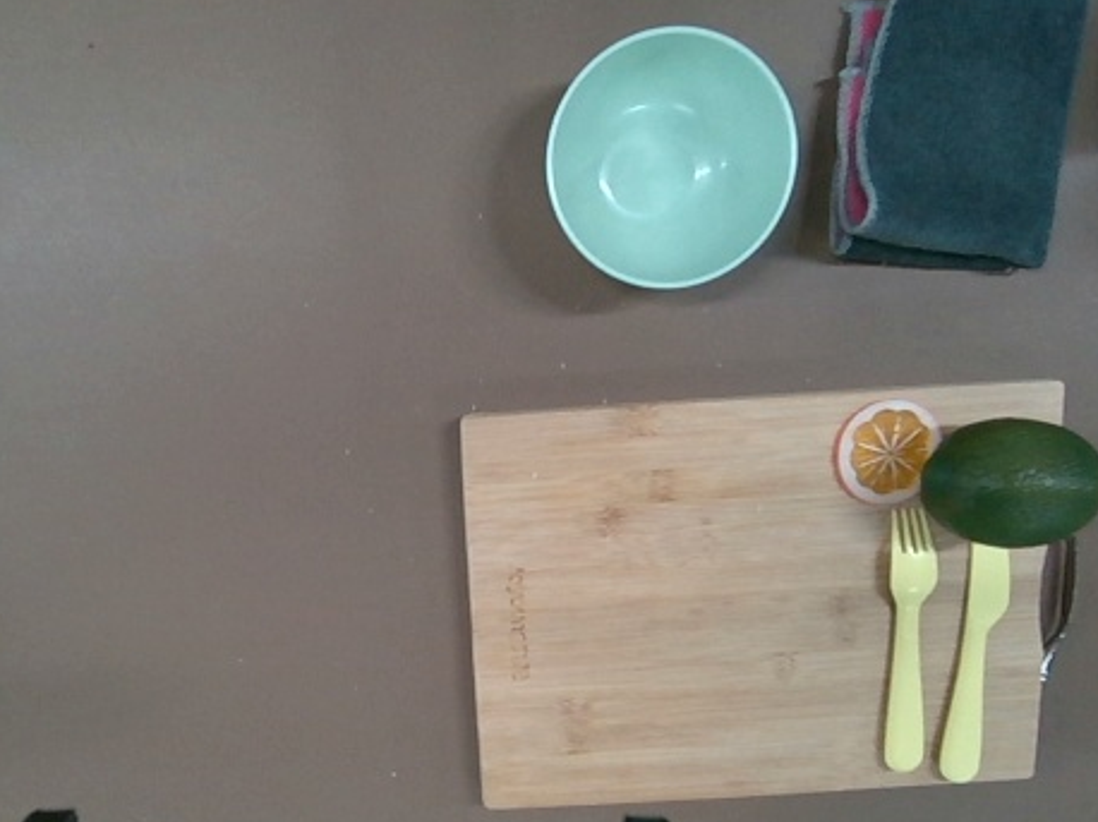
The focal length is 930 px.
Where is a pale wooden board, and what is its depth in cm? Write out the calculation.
Position in the image: (679, 581)
Opposite edges: (761, 398), (783, 791)
Size in the image = sqrt((783 - 761)^2 + (791 - 398)^2) = 394 px
Physical size: about 23.4 cm
Depth = focal length * physical size / size in the image = 930 * 23.4 / 394 = 55.2 cm
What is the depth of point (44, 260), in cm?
50.9
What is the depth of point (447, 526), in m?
0.534
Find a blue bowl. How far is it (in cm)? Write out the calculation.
Position in the image: (672, 140)
Opposite edges: (584, 70), (758, 244)
Size in the image = sqrt((758 - 584)^2 + (244 - 70)^2) = 246 px
Physical size: about 11.9 cm
Depth = focal length * physical size / size in the image = 930 * 11.9 / 246 = 45.0 cm
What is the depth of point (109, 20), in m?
0.482
